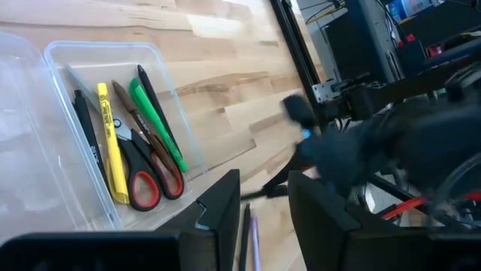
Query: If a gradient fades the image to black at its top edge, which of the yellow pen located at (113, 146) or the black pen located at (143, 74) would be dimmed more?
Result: the black pen
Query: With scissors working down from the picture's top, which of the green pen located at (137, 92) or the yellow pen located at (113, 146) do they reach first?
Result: the green pen
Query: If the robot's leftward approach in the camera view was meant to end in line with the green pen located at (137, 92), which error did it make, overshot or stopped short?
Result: stopped short
